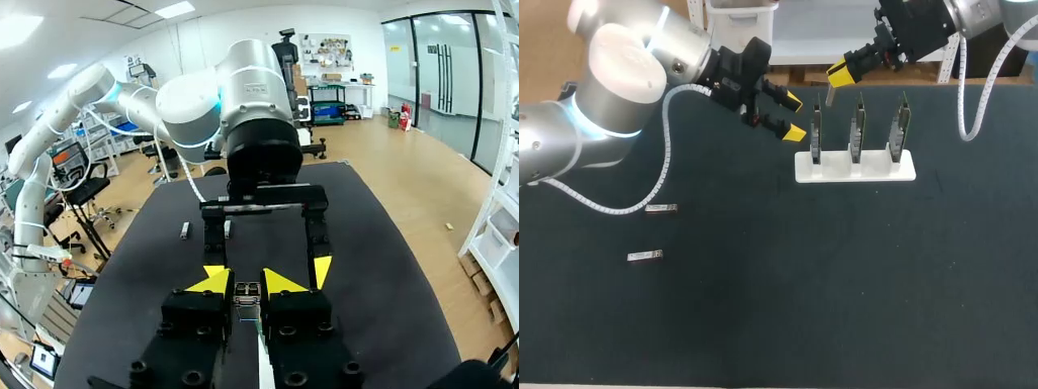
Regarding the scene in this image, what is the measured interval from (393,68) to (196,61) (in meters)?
3.985

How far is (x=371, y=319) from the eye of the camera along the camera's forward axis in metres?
0.246

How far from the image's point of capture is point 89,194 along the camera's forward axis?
1.401 metres

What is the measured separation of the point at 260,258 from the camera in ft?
1.286

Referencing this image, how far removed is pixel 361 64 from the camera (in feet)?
11.133

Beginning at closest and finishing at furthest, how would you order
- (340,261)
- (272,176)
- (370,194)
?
1. (272,176)
2. (340,261)
3. (370,194)

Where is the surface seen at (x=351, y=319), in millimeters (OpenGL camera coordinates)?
(137, -186, -256)

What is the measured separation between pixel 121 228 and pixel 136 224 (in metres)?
1.660

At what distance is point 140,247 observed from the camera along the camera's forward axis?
0.455m

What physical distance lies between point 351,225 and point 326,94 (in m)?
3.946

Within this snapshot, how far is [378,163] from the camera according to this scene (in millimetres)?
2175

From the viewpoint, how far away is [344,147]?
2656 millimetres

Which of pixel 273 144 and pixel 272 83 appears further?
pixel 272 83

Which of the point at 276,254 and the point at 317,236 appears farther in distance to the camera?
the point at 276,254

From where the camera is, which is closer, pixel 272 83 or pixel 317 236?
pixel 317 236

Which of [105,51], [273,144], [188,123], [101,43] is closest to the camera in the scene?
[273,144]

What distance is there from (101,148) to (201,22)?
3321 mm

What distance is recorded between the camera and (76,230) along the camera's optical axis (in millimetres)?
1871

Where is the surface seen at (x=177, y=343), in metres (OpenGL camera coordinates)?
(-0.028, -0.052, -0.057)

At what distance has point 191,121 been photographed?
0.904 ft

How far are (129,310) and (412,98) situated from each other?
189.29 inches

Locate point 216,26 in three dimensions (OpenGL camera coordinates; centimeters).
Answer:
(-75.8, 308.1, -296.5)

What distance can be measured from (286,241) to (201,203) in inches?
9.69
